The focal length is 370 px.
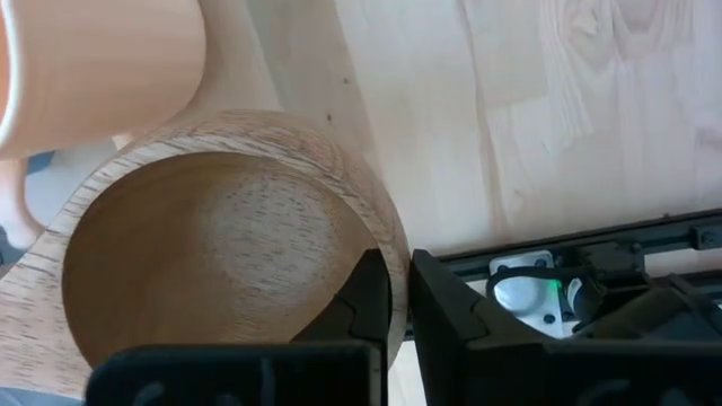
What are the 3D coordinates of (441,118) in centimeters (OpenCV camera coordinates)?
(6.3, -7.0, 29.6)

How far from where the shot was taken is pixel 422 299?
0.081 meters

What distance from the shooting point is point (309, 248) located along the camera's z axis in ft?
0.495

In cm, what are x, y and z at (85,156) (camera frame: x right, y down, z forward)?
(-29.9, -5.3, 38.8)

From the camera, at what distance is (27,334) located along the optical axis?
108 millimetres

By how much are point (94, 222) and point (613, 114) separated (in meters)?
0.321

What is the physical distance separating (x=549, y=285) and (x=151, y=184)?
29.5 centimetres

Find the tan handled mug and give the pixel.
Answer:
(107, 68)

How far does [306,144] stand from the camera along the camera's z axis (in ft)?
0.329

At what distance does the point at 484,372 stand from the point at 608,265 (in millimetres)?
266

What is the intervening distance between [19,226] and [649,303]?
36.9 cm

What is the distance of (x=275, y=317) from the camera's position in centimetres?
15.4

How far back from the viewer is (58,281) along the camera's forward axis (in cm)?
10.5

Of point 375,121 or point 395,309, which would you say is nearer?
point 395,309

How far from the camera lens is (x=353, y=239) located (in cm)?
14.1

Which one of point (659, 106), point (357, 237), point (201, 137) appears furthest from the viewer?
point (659, 106)

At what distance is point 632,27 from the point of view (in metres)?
0.251

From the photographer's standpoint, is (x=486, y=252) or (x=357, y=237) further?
(x=486, y=252)
